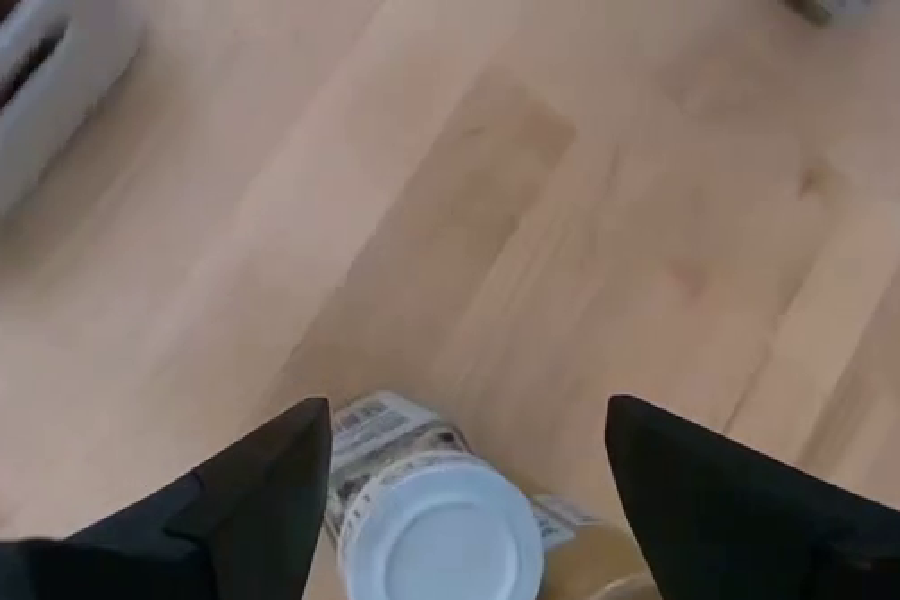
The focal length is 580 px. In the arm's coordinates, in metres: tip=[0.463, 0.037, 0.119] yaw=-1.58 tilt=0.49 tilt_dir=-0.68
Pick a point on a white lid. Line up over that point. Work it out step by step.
White lid: pixel (442, 547)
Where the gripper would land: (340, 386)
Offset right in the image ≈ 0.000 m
Offset up in the image ≈ -0.026 m
Image right, in the arm's axes = (cos(yaw), sin(yaw)) = (cos(-1.58), sin(-1.58)) = (-0.009, -1.000)
Image up, in the arm's axes = (-sin(yaw), cos(yaw)) = (1.000, -0.009)
Move = offset right · image right + offset up · image up = 0.000 · (-0.009, -1.000) + (-0.026) · (1.000, -0.009) = (-0.026, 0.000) m
Target = tip + move = (0.463, 0.037) + (-0.026, 0.000) = (0.437, 0.037) m
Length of the move = √((-0.026)² + 0.000²) = 0.026 m
Lined up before the move (within 0.02 m)? 0.026 ≥ 0.02, so no
